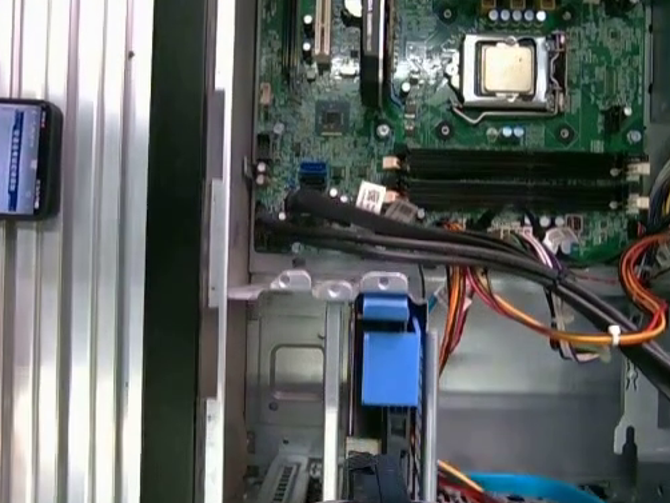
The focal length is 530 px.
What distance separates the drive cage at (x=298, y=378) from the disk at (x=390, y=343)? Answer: 16.7 cm
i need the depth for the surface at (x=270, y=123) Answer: 33.6 cm
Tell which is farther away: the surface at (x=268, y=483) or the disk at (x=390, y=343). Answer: the surface at (x=268, y=483)
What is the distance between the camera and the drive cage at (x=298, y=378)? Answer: 34.3 cm
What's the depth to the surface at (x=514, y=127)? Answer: 32.8 cm
